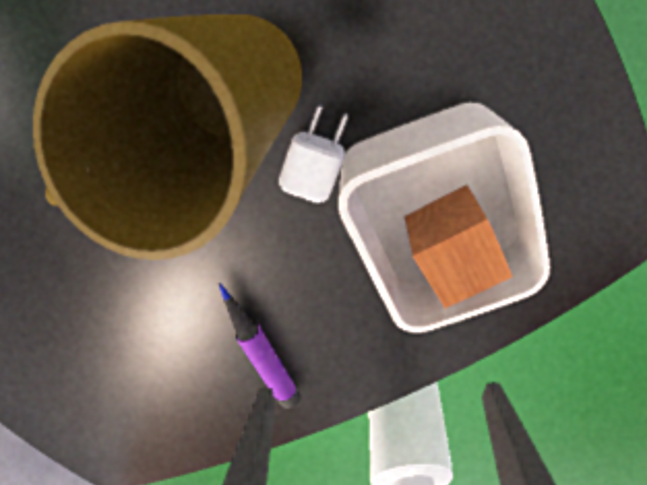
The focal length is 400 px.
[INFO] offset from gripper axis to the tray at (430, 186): 33 mm right, then 29 mm up
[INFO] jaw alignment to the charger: 27 mm left, then 48 mm up
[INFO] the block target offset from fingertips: 39 mm right, then 16 mm up, then 71 mm forward
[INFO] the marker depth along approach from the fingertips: 100 mm
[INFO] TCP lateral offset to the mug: 94 mm left
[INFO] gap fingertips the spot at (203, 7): 187 mm
